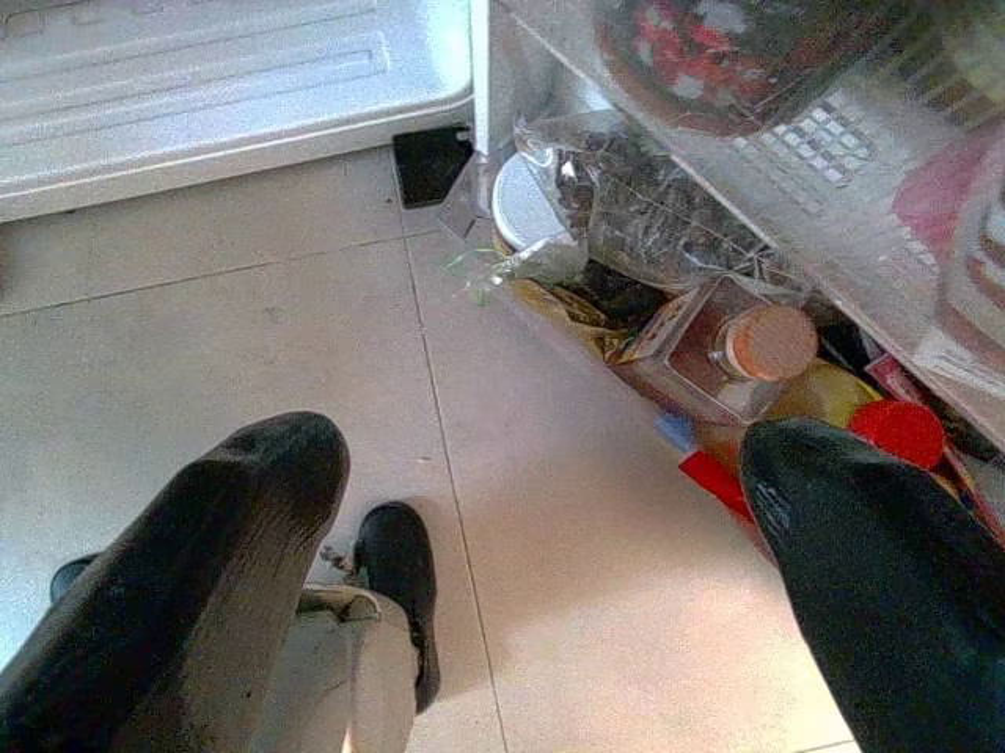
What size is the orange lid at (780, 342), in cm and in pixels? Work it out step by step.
Real span ≈ 5.6 cm
Opposite edges: (726, 342), (817, 342)
Span in pixels = 817 − 726 = 91 px
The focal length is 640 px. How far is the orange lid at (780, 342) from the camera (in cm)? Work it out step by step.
Distance from the camera = focal length × real span ÷ span in pixels = 640 × 5.6 ÷ 91 = 39.4 cm
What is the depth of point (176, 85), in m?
0.632
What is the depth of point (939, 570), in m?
0.062
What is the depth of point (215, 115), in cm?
63.7
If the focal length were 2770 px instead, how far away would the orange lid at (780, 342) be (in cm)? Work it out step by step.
Distance from the camera = focal length × real span ÷ span in pixels = 2770 × 5.6 ÷ 91 = 170.5 cm
